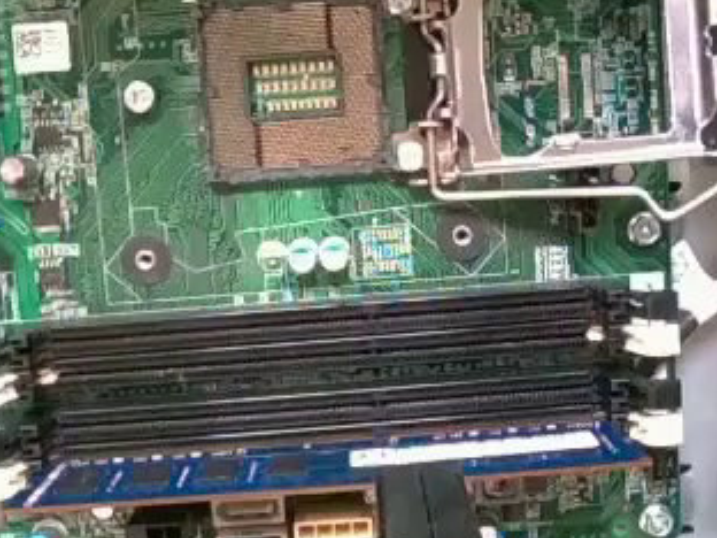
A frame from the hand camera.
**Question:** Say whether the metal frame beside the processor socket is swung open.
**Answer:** Yes, the metal frame is swung open to the right of the socket.

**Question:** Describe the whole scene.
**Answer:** A green computer motherboard is seen from above, with an open processor socket near the top and its metal frame swung off to the right. Long black memory slots run across the lower part, and a blue memory module sits in the slot nearest the bottom. Part of a dark gripper reaches in at the bottom edge.

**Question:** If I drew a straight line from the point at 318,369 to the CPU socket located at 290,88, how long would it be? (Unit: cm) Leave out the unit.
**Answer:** 6.6

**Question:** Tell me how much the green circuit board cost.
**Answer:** Can't tell from the photo.

